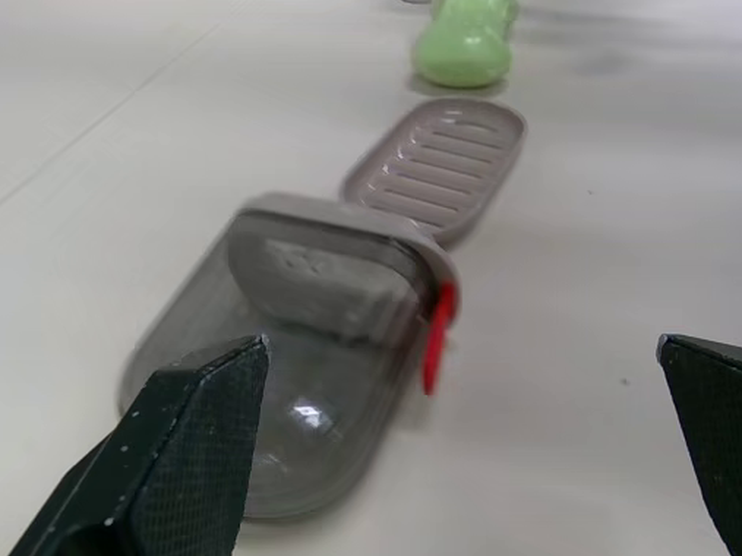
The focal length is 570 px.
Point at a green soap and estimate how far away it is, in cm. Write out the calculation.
Position in the image: (463, 50)
Endpoints: (427, 29), (506, 39)
Apparent size = sqrt((506 - 427)**2 + (39 - 29)**2) = 80 px
Actual size ~ 4.3 cm
Depth = focal length * actual size / apparent size = 570 * 4.3 / 80 = 30.6 cm
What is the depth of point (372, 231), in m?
0.163
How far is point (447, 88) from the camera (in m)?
0.313
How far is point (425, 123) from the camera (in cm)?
28.1
